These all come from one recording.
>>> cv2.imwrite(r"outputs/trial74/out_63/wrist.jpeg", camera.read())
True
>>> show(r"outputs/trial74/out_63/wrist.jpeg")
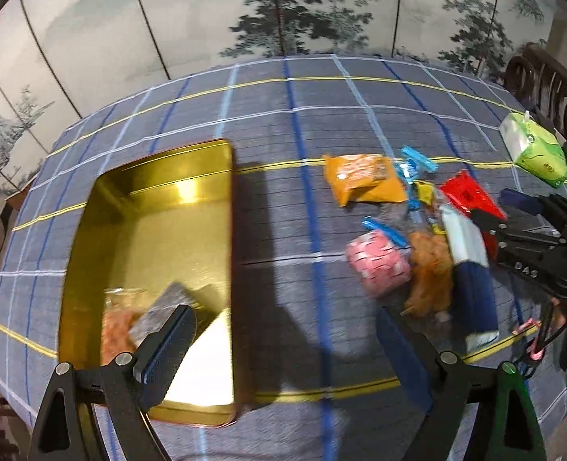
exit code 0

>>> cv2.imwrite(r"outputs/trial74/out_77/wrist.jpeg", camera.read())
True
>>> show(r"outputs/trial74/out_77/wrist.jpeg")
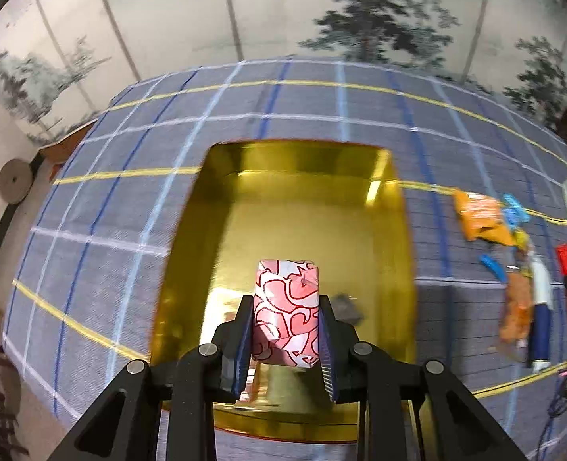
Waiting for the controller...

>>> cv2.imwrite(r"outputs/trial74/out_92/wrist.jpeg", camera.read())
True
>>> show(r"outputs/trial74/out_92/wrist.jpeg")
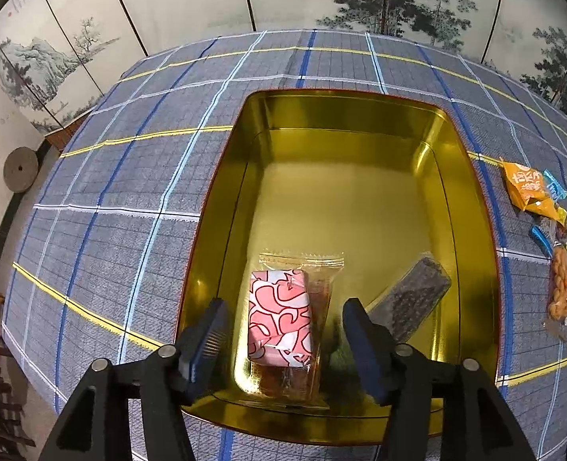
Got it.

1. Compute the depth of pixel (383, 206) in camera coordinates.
0.181 m
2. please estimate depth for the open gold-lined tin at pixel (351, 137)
0.212 m
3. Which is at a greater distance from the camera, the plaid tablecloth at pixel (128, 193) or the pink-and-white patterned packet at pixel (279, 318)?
the plaid tablecloth
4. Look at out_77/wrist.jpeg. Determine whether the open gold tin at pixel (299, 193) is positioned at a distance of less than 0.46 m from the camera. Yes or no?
yes
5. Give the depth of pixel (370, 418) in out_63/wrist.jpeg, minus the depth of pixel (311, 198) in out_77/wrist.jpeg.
-0.109 m
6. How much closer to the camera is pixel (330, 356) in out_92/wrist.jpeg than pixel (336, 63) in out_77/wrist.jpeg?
0.267 m
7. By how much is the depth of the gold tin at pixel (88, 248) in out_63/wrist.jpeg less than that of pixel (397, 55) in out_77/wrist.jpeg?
0.491 m
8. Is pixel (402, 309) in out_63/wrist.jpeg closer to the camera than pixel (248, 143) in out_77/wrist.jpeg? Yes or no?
yes
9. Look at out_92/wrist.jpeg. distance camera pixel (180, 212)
0.201 m
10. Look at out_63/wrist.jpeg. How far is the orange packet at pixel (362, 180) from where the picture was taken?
0.203 m
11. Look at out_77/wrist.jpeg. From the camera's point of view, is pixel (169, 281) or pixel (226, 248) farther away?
pixel (226, 248)
